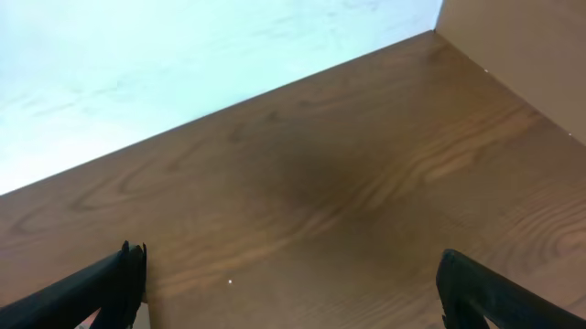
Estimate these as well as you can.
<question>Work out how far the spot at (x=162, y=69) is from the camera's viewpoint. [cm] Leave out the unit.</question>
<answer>55.9</answer>
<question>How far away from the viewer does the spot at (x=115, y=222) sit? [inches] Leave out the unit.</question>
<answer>21.4</answer>
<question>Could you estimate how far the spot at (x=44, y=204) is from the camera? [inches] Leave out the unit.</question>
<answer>23.1</answer>
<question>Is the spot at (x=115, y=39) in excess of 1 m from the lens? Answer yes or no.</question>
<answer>no</answer>
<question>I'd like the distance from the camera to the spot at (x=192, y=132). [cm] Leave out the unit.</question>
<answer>64.4</answer>
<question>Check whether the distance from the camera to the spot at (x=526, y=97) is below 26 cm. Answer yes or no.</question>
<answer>no</answer>
